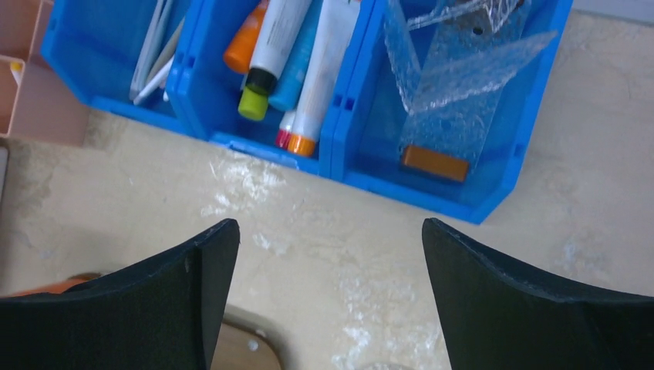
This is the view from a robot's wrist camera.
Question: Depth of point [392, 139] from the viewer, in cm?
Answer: The depth is 38 cm.

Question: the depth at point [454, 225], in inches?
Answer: Looks like 15 in.

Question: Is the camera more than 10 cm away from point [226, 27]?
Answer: Yes

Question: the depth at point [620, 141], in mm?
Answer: Looks like 356 mm.

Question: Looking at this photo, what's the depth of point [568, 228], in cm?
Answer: Close to 36 cm.

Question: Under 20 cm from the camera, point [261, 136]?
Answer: No

